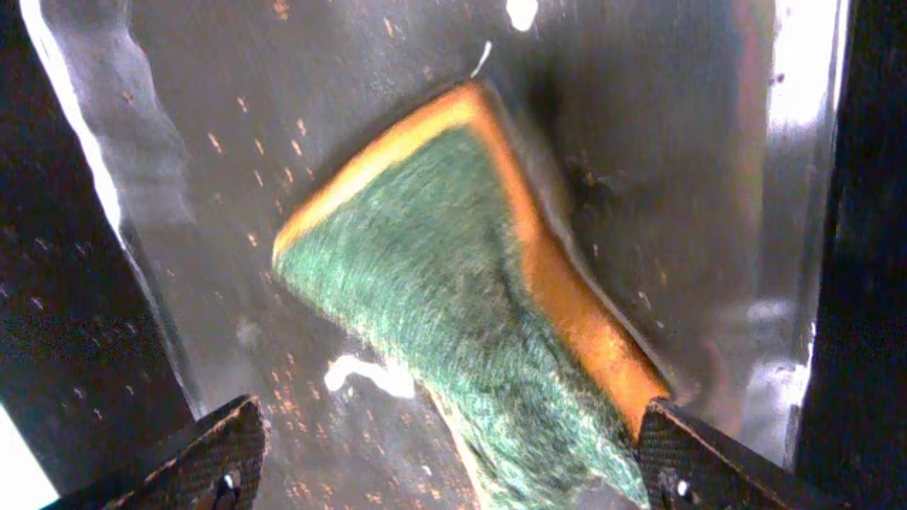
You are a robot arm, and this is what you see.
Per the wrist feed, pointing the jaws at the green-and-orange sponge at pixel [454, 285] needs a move up.
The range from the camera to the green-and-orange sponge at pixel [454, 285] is 11 centimeters.
